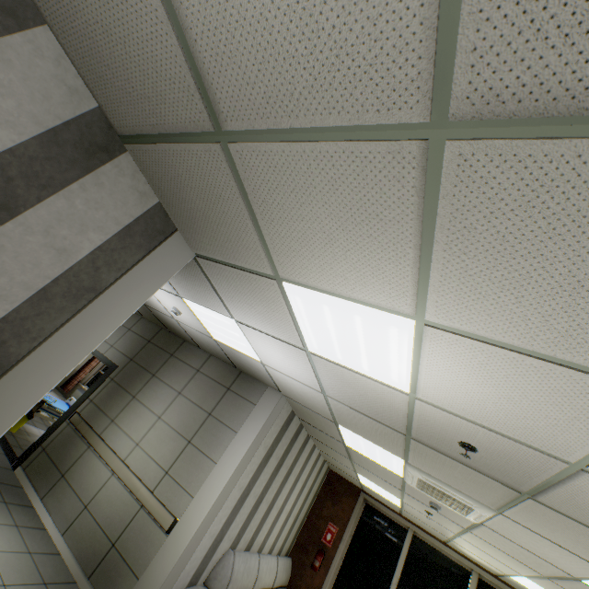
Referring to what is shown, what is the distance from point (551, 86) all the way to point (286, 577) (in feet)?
30.6

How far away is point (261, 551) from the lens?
585 cm

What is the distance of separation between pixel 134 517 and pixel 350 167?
5251mm

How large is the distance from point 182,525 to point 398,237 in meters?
4.59

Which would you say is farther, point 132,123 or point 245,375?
point 245,375

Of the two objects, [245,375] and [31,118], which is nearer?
[31,118]

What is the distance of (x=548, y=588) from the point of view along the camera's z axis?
4.56m

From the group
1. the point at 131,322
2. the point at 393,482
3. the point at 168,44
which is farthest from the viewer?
the point at 131,322

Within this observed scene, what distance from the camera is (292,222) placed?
1.62 m

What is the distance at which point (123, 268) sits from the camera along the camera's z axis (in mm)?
2217

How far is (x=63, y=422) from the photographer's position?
548 centimetres

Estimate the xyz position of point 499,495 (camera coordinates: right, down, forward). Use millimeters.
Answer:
(1999, 1963, 2875)

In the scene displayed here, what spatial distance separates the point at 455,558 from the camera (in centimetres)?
669

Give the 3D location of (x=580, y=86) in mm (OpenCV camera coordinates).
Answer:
(683, -498, 704)

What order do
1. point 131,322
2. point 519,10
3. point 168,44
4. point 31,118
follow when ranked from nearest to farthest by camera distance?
point 519,10
point 168,44
point 31,118
point 131,322

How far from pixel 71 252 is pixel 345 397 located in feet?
9.13

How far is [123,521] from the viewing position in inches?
162

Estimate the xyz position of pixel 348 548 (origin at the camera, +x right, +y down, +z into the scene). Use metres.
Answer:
(1.33, 6.26, 7.25)

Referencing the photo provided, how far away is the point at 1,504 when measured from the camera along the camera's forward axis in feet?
13.4

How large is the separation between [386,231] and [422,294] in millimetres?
409

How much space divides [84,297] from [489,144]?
2.40 metres

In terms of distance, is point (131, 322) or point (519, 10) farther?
point (131, 322)

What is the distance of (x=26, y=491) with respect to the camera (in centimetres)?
473
